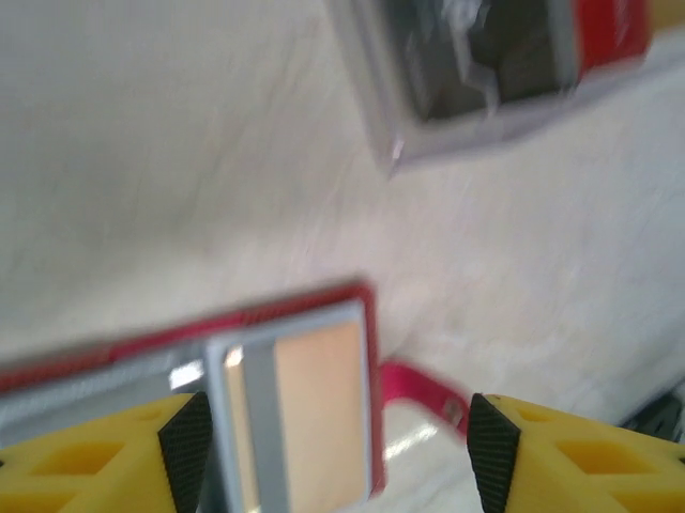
Between point (422, 157) and point (244, 324), the lens is nearest to point (244, 324).
In camera coordinates, point (197, 168) has a depth of 13.7 centimeters.
With point (49, 408) set to zero depth, point (459, 404) sits at 4.0 centimeters.
The actual distance between point (459, 404) and point (197, 168) is close to 13.2 centimeters.
Seen from the camera, point (155, 141) lies at a depth of 13.0 centimeters.
Taking depth into account, point (49, 408) and point (566, 280) are 27.0 centimeters apart.
Measured from the camera, point (566, 280) is 26.2 centimeters away.
